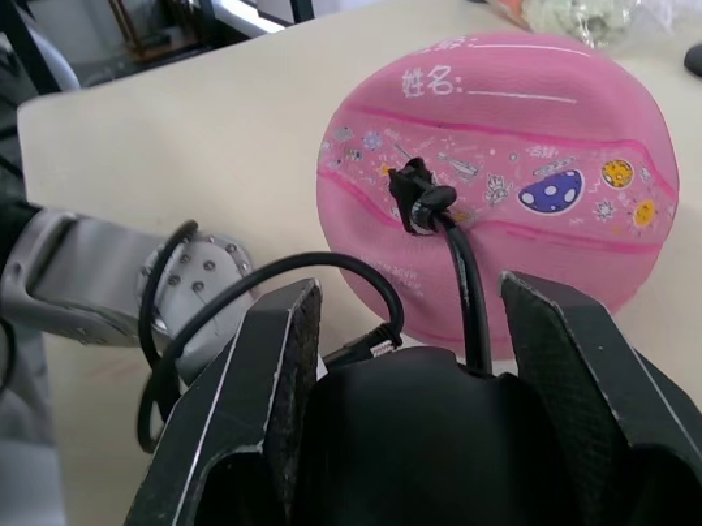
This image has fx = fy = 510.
Along the viewing direction, how far away is the spot at (550,314)? Answer in centimetres. Number only.
7.3
At what distance from the camera does the spot at (123,90) appear? Answer in centimetres. Number only.
68.5
From where the camera stands, is the spot at (219,378) or the spot at (130,340) closer?
spot at (219,378)
I'm wondering how far the spot at (130,340) is from the spot at (123,90). Answer in centimetres. Number only.
54.4
Check which of the spot at (491,483) and the spot at (360,219) is farther from the camera.
spot at (360,219)
Estimate how far the spot at (360,219) lies from the spot at (591,30) in the physical scene. Answer in centimetres. Number only.
49.1
how far away is the spot at (591,30) from the camera in this shot
Answer in centimetres. Number only.
57.0
